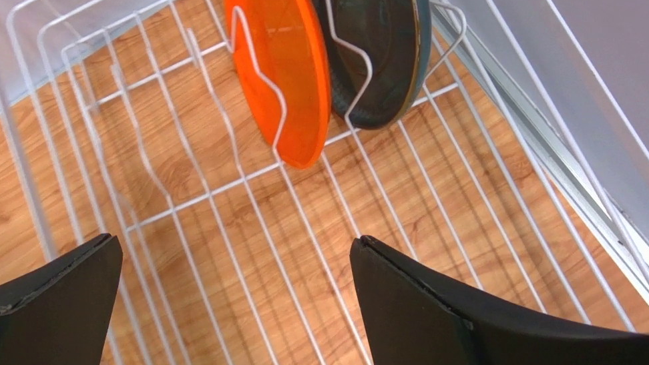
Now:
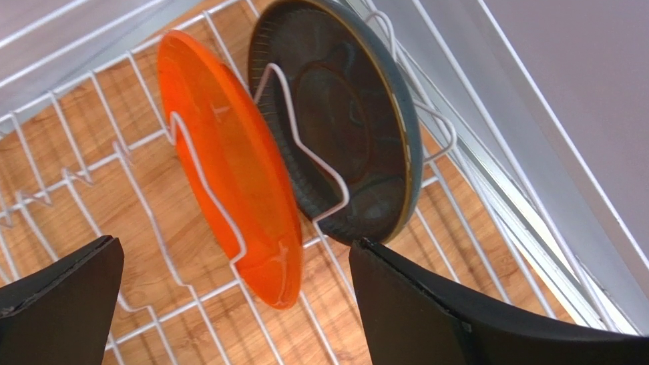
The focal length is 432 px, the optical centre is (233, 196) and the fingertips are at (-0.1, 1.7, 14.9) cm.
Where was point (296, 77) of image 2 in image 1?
out of view
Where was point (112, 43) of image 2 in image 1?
out of view
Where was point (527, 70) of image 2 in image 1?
out of view
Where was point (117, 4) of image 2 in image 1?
out of view
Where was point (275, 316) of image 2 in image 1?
[309, 203]
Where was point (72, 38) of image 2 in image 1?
out of view
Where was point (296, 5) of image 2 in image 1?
out of view
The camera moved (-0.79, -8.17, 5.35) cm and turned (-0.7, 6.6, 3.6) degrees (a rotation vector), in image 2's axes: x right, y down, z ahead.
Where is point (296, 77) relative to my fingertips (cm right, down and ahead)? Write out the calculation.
Match in image 1: out of view, so can't triangulate
Depth by eye ≈ 23.1 cm
Right of the camera = (x - centre x) × depth / focal length = (296 - 233) × 23.1 / 432 = 3.4 cm
Down from the camera = (y - centre y) × depth / focal length = (77 - 196) × 23.1 / 432 = -6.4 cm
Offset = (right, down, depth) - fingertips = (3.4, -6.4, 23.1) - (-0.1, 1.7, 14.9) = (3.5, -8.1, 8.2) cm
Between the fingers? no
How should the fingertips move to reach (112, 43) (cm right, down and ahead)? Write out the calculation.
Match in image 1: out of view, so can't triangulate
Depth by eye ≈ 30.2 cm
Right of the camera = (x - centre x) × depth / focal length = (112 - 233) × 30.2 / 432 = -8.5 cm
Down from the camera = (y - centre y) × depth / focal length = (43 - 196) × 30.2 / 432 = -10.7 cm
Offset = (right, down, depth) - fingertips = (-8.5, -10.7, 30.2) - (-0.1, 1.7, 14.9) = (-8.4, -12.4, 15.3) cm
Between the fingers? no
